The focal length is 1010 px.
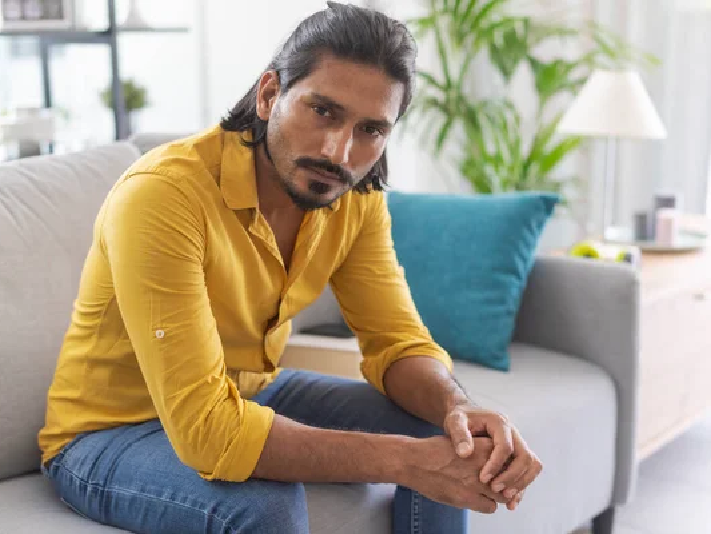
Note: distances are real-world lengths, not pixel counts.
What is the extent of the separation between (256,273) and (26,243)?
1.42ft

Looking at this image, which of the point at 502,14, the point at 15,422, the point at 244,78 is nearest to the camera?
the point at 15,422

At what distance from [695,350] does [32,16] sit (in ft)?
6.15

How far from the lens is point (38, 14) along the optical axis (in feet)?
8.54

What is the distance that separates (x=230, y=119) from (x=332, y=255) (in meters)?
0.29

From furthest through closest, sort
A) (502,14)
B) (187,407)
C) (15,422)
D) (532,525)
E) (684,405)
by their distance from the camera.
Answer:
(502,14)
(684,405)
(532,525)
(15,422)
(187,407)

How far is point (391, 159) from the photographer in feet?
13.7

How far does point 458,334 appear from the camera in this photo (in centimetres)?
218

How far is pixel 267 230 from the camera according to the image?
1555 millimetres

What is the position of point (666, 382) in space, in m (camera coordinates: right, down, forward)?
(0.73, 0.27, 2.38)

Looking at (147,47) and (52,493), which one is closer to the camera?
(52,493)

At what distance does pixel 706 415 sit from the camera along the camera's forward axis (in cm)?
299

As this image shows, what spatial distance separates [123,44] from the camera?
4378 millimetres

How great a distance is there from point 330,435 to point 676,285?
1.24m

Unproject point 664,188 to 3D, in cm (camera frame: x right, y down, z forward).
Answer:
(112, -28, 365)

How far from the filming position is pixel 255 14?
169 inches

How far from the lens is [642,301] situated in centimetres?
223

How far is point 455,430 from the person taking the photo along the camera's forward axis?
4.79 ft

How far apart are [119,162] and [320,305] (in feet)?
1.94

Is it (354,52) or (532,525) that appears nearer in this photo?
(354,52)

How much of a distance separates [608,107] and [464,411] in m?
1.44

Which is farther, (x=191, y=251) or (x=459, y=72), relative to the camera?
(x=459, y=72)

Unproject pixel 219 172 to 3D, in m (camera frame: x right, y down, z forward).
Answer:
(-0.20, -0.14, 1.50)
